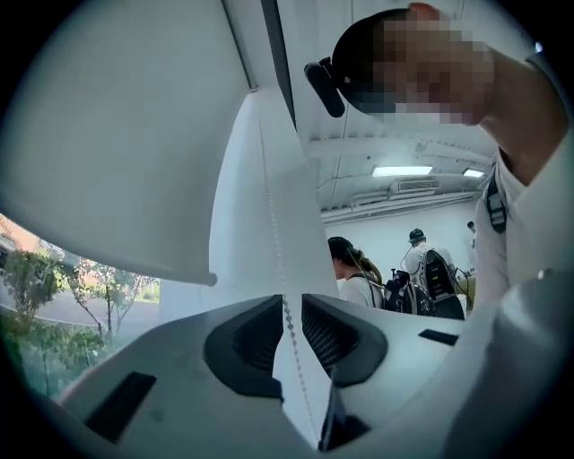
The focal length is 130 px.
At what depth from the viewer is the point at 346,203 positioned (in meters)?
2.758

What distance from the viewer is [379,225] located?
264.9 centimetres

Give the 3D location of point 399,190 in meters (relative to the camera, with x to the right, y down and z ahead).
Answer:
(2.348, -0.848, 2.347)

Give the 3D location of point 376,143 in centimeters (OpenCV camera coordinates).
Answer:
(111.1, -110.4, 137.6)

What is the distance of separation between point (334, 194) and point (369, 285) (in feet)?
7.251

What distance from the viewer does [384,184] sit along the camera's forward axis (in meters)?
2.216

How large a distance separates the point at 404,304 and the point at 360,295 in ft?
0.653

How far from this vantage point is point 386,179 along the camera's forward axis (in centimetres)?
210.6

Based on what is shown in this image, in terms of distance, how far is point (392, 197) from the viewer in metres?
2.323

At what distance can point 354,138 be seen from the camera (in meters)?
1.391

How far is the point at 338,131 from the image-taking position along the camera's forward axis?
4.307ft

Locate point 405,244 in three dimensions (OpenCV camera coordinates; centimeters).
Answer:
(253.4, 30.3, 239.7)

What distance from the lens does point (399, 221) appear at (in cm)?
260.9

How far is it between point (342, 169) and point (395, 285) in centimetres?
186.1

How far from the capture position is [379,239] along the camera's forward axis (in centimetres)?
253.3

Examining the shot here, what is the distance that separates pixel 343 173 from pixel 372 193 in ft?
3.086
